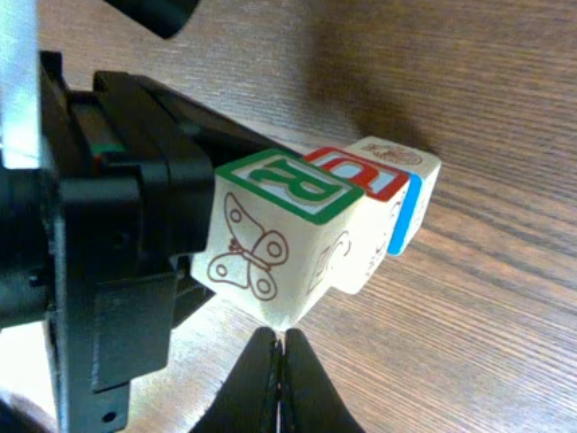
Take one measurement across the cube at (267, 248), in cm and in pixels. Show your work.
Real size ≈ 4.1 cm
Edges: (240, 307), (307, 163)
Size in pixels = √((307 - 240)² + (307 - 163)²) = 159 px
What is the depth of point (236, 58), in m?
0.193
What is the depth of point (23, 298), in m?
0.095
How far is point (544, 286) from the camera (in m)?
0.154
